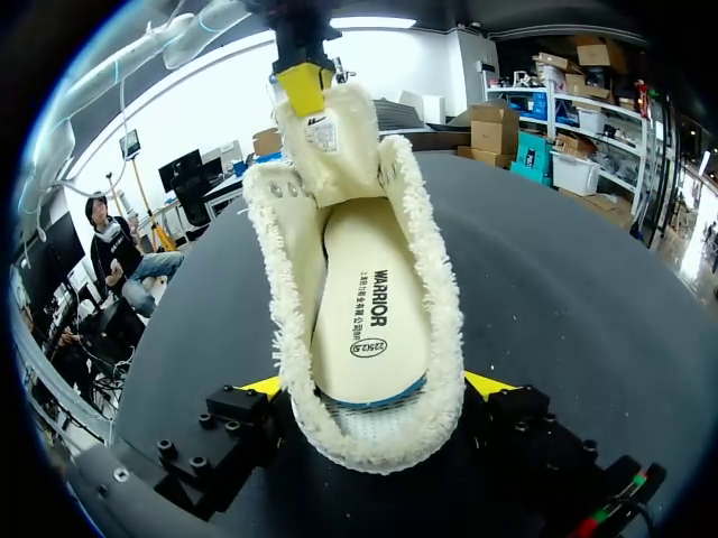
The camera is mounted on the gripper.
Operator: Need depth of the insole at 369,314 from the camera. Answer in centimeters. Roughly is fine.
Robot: ~12 cm
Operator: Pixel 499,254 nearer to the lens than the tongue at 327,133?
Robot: no
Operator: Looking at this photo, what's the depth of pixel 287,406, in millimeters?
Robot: ~81 mm
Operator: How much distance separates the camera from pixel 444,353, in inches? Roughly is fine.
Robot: ~3 in
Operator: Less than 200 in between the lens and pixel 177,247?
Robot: yes
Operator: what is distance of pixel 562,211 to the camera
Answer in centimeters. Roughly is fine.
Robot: ~27 cm
